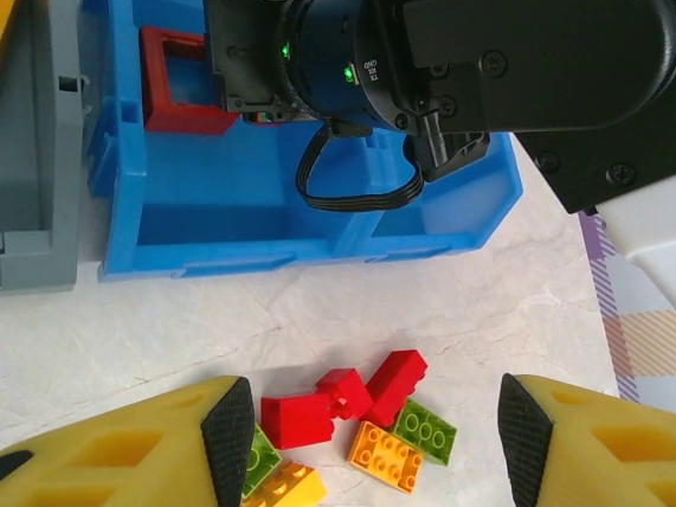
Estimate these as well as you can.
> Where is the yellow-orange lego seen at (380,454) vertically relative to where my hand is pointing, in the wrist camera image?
23.9 centimeters down
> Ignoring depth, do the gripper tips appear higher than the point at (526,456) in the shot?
yes
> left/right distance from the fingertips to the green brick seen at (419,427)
3.8 centimeters right
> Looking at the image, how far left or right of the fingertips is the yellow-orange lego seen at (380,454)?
0.6 centimeters right
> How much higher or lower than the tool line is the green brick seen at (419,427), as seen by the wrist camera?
24.0 centimeters down
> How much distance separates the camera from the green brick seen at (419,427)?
37.6 centimeters
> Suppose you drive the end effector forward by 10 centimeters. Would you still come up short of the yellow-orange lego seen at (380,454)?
yes
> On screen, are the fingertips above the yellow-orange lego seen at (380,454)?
yes
